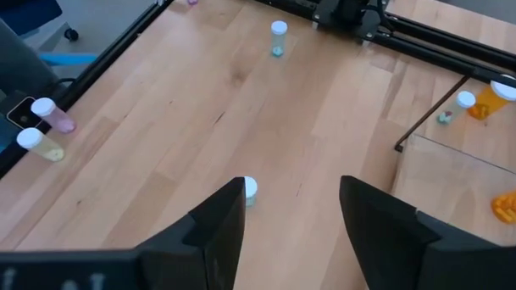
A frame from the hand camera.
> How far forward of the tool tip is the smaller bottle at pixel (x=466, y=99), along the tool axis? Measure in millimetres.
315 millimetres.
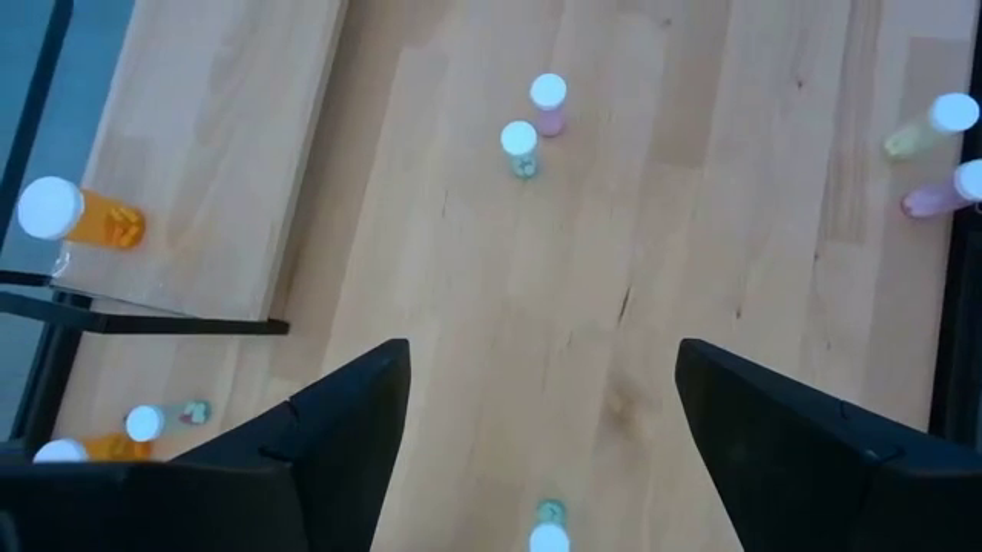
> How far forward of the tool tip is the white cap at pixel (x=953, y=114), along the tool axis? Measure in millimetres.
257 millimetres.
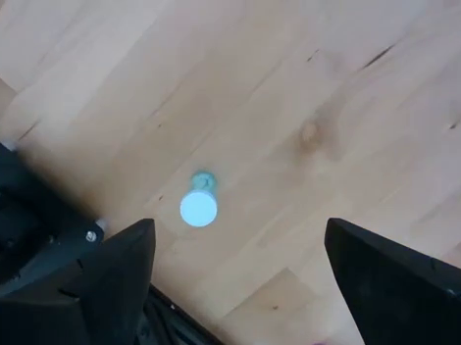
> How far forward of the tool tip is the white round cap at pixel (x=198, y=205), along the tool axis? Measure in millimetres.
112 millimetres.
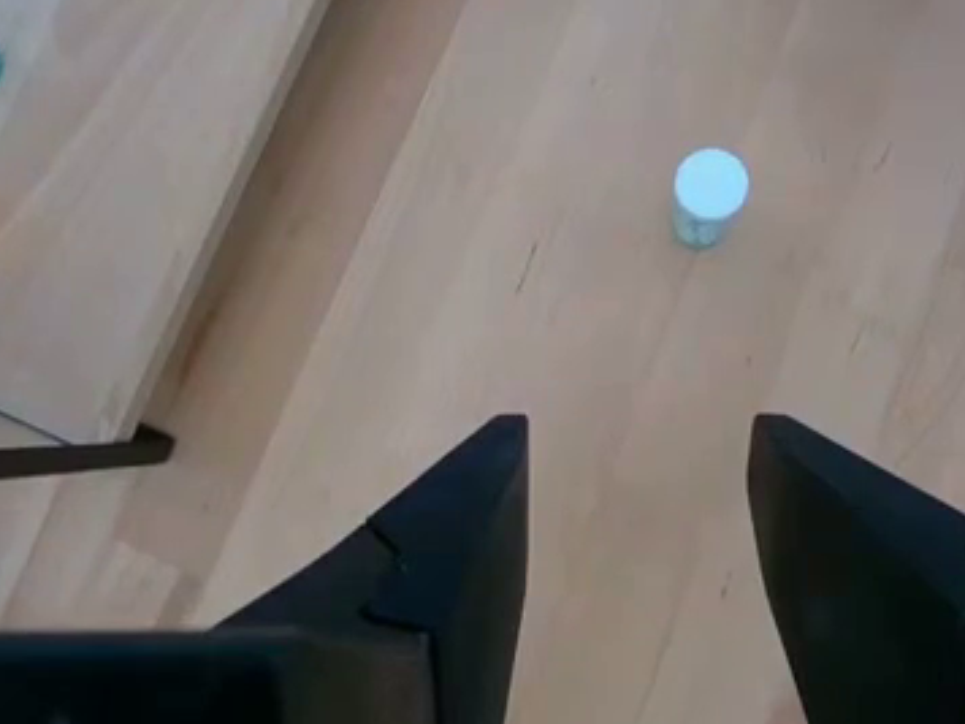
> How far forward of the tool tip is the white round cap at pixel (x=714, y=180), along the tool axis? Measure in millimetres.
223 millimetres.
